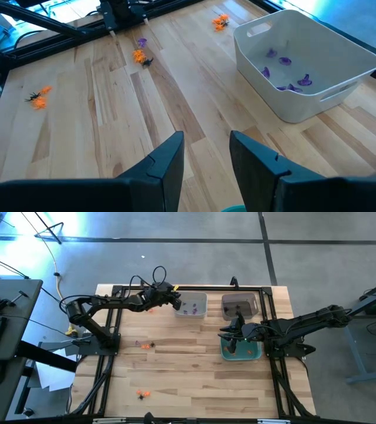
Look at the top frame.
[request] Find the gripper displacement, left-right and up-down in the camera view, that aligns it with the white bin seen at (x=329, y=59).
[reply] Correction is 230 mm to the right and 16 mm up.
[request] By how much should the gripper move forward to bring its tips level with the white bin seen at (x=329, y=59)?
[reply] 243 mm from the fingertips.
